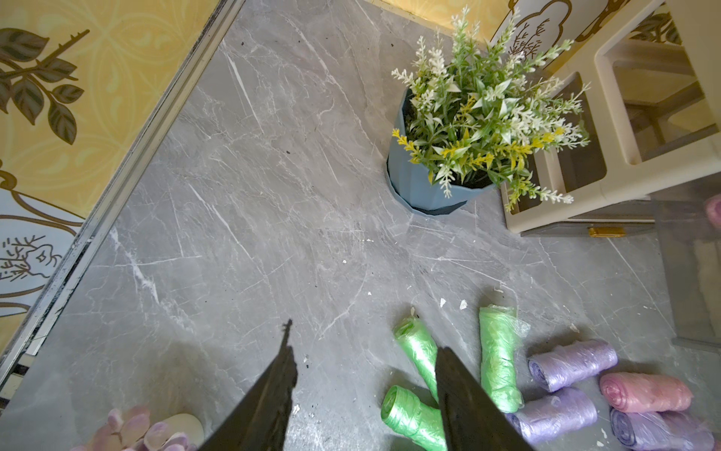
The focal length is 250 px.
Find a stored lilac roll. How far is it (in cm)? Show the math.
Pixel: (574, 362)
Edges: (532, 377), (612, 347)
Apparent size = sqrt((612 - 532)^2 + (377 - 347)^2) = 85 px
Real size: about 10.4 cm
Distance = focal length * real size / apparent size = 250 * 10.4 / 85 = 30.6 cm
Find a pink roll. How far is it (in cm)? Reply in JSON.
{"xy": [634, 392], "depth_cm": 30.8}
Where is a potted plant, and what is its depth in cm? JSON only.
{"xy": [477, 118], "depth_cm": 21.8}
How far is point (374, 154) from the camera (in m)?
0.372
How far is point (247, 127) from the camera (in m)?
0.353
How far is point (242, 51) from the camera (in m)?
0.381
